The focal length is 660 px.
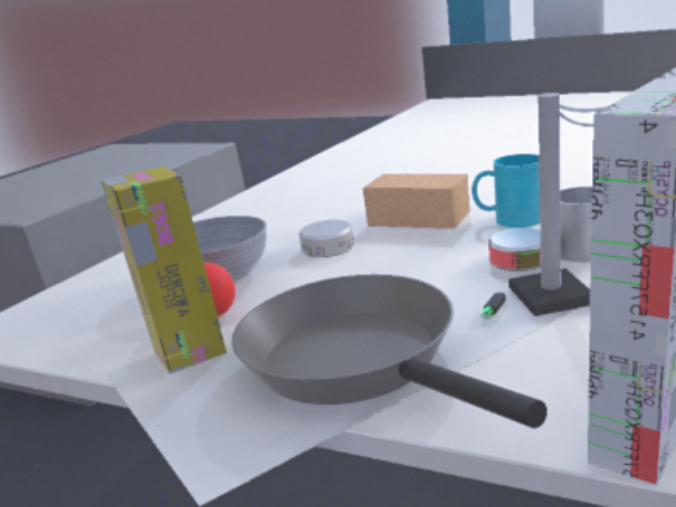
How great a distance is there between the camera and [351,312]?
32.08 inches

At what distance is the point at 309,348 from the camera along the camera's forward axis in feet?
2.461

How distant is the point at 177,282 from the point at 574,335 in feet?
1.424

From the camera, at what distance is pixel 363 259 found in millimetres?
993

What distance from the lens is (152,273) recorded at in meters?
0.716

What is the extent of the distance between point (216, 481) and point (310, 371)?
6.75 inches

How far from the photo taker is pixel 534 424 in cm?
46.9

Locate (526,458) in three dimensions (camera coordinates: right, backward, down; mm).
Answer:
(156, -523, 170)

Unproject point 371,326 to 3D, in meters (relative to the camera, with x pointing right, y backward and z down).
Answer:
(0.040, -0.776, 0.087)

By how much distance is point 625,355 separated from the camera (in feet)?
1.470

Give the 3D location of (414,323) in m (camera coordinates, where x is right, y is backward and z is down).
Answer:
(0.090, -0.767, 0.083)

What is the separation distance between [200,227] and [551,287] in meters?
0.553

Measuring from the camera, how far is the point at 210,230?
41.71 inches

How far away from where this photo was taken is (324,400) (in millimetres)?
638

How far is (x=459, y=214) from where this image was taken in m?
1.078

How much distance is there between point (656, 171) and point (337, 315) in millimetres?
484

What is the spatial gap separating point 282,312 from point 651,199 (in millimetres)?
486
